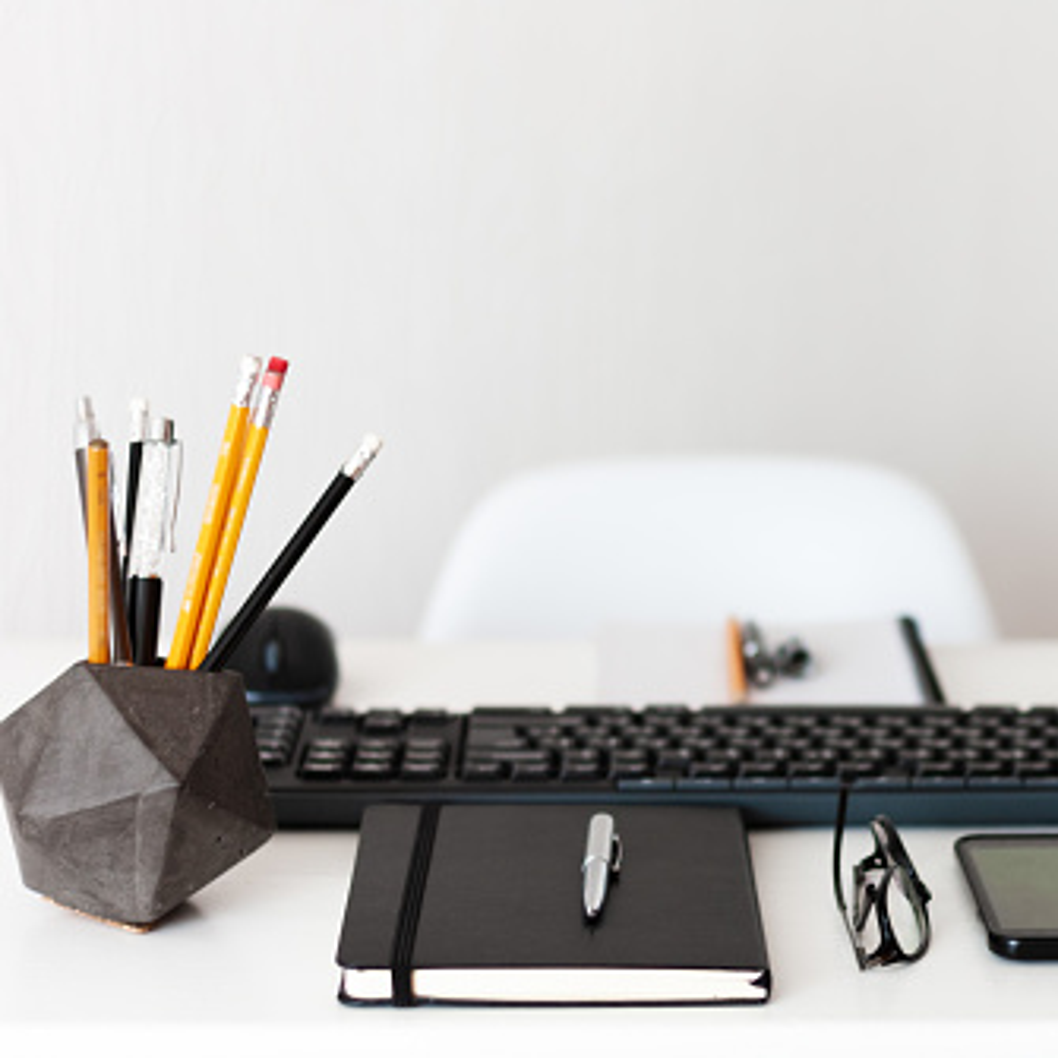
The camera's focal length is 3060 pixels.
### To grasp the yellow pencil at [213, 519], what opening width is needed? Use mm.
7

### To grasp the black pencil at [292, 554], what opening width is needed? Use mm.
7

### The black notebook at [535, 907] from the eyeglasses at [882, 895], distance? Use mm.
124

